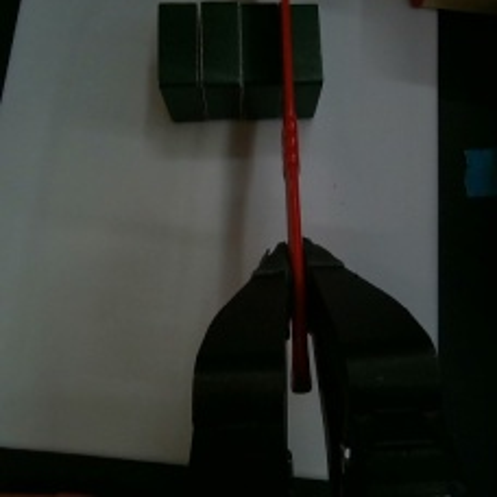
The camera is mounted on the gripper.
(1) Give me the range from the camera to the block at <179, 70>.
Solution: 18.3 cm.
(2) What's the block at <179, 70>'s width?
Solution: 2.0 cm.
